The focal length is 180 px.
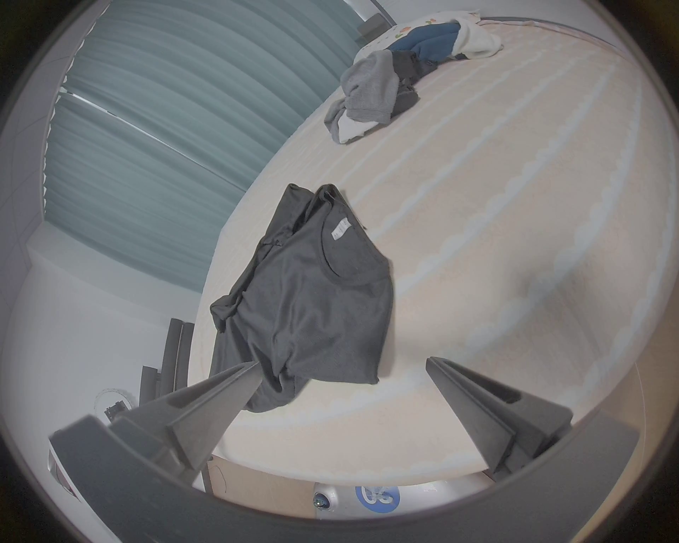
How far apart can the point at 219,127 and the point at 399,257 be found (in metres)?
1.663

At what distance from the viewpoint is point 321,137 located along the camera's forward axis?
0.502m

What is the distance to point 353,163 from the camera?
1.000 ft

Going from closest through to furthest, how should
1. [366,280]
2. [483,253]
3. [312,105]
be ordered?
[483,253] < [366,280] < [312,105]

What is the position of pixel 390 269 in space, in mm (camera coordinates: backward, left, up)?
(-181, -52, 2)

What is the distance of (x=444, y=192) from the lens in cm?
16.7

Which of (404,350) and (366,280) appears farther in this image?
(366,280)

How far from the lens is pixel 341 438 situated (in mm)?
141

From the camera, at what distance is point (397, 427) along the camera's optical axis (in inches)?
4.63

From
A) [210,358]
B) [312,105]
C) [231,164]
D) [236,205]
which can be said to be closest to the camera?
[210,358]

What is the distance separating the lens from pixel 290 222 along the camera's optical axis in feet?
1.083

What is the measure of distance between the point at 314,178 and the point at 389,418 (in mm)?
438

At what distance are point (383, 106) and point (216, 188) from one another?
1646 mm

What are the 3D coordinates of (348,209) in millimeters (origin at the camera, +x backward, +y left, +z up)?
(-252, -13, 88)

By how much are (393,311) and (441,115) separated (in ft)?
0.964

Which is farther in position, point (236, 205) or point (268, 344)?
point (236, 205)

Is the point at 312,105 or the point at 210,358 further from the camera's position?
the point at 312,105

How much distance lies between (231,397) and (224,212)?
1.909 metres

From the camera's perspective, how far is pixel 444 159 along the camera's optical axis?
0.584 feet

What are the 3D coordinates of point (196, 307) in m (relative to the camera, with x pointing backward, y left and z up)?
(-2.076, 1.932, -0.483)

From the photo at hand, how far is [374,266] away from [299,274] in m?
0.131

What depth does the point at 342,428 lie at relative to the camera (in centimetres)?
14.5

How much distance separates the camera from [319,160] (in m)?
0.421
